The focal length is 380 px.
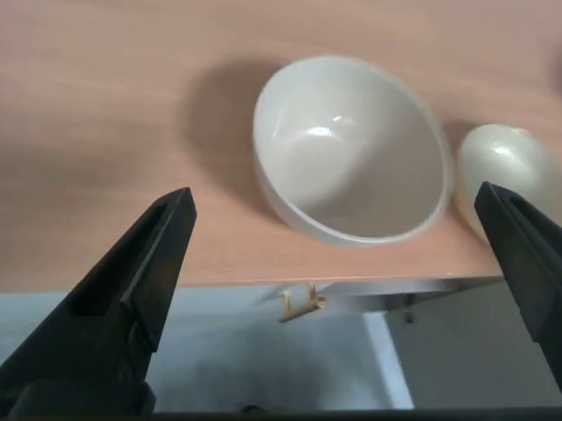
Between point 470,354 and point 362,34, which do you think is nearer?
point 362,34

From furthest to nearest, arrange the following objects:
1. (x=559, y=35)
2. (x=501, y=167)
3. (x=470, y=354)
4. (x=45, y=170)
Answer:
(x=470, y=354) → (x=559, y=35) → (x=501, y=167) → (x=45, y=170)

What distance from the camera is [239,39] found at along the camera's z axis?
33.2 centimetres

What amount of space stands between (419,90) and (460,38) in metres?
0.136

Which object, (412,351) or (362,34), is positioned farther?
(412,351)

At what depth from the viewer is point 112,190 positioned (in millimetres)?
244

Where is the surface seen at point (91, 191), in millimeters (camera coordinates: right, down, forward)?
(-114, -12, 240)

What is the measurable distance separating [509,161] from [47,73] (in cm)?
40.4

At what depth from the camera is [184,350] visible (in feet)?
3.080

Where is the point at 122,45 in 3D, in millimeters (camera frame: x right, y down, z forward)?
(-117, -123, 292)

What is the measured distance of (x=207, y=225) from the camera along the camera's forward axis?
252mm

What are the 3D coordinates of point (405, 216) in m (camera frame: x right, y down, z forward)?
(0.085, 0.004, 0.253)

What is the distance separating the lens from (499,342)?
0.626 m

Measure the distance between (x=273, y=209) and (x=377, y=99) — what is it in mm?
115

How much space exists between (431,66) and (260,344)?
809 mm

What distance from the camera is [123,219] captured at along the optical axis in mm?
238

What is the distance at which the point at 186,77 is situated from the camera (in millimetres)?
297

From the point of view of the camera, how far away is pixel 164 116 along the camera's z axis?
27.7 centimetres

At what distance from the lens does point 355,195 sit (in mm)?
293

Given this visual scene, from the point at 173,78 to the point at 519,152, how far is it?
33.4 centimetres

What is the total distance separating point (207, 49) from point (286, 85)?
3.83 inches

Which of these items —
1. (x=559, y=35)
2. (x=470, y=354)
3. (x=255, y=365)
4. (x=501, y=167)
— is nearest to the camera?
(x=501, y=167)
